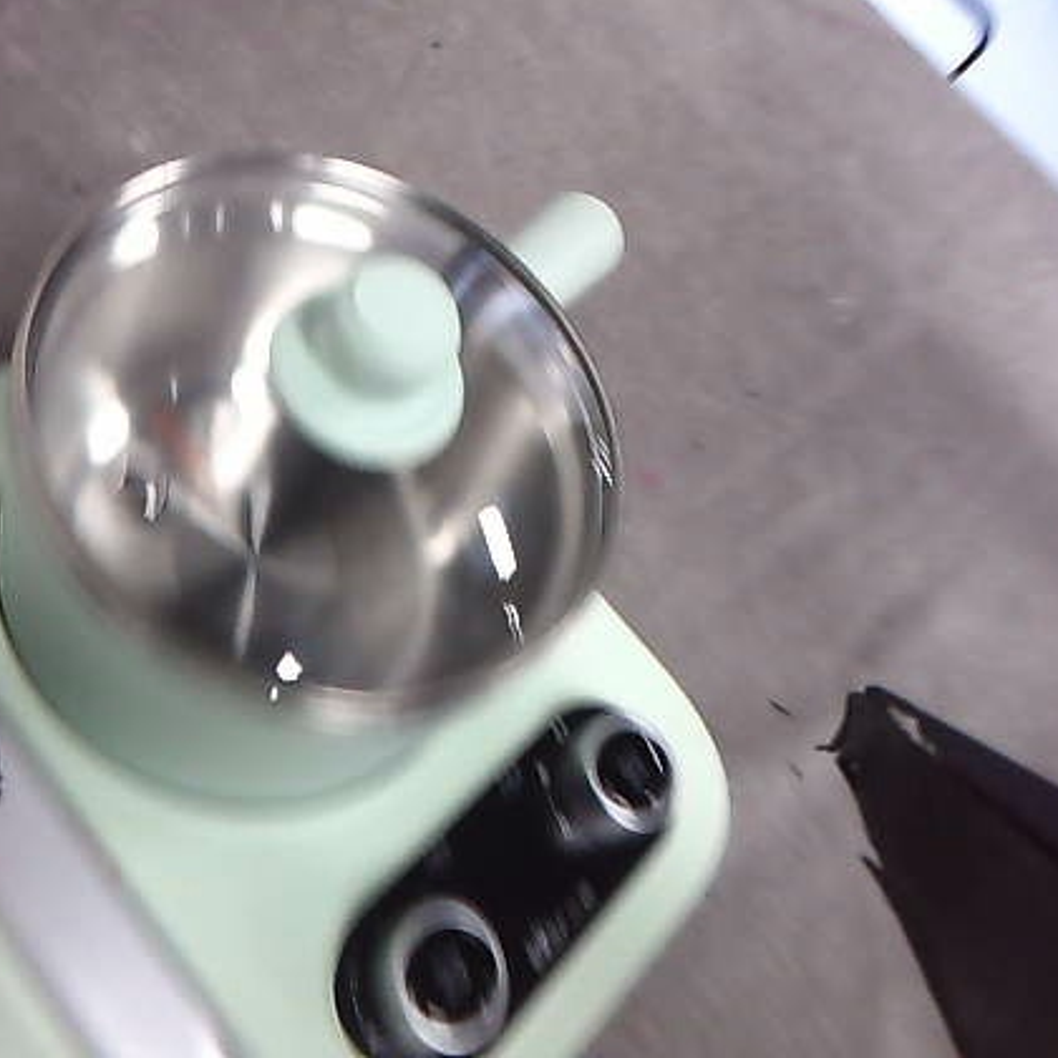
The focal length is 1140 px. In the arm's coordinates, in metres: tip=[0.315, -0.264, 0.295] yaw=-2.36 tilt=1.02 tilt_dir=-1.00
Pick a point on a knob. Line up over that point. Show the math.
Knob: at (613, 787)
Where the gripper would land: (206, 997)
Gap right in the image: about 0.124 m
Gap up in the image: about 0.074 m
Image right, in the arm's axes = (cos(yaw), sin(yaw)) = (cos(-2.36), sin(-2.36)) = (-0.710, -0.704)
Image up, in the arm's axes = (-sin(yaw), cos(yaw)) = (0.704, -0.710)
Move = gap right * image right + gap up * image up = 0.124 * (-0.710, -0.704) + 0.074 * (0.704, -0.710) = (-0.036, -0.140) m
New position = tip + move = (0.315, -0.264) + (-0.036, -0.140) = (0.279, -0.404) m
Length of the move = sqrt((-0.036)^2 + (-0.140)^2) = 0.145 m
Lined up already (within 0.02 m)? 0.145 >= 0.02, so no
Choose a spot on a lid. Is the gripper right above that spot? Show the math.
Lid: at (311, 416)
Where the gripper would land: (206, 997)
Gap right in the image: about 0.003 m
Gap up in the image: about 0.115 m
Image right, in the arm's axes = (cos(yaw), sin(yaw)) = (cos(-2.36), sin(-2.36)) = (-0.710, -0.704)
Image up, in the arm's axes = (-sin(yaw), cos(yaw)) = (0.704, -0.710)
Move = gap right * image right + gap up * image up = 0.003 * (-0.710, -0.704) + 0.115 * (0.704, -0.710) = (0.079, -0.084) m
New position = tip + move = (0.315, -0.264) + (0.079, -0.084) = (0.394, -0.348) m
Length of the move = sqrt(0.079^2 + (-0.084)^2) = 0.115 m
Lined up (within 0.02 m)? 0.115 >= 0.02, so no
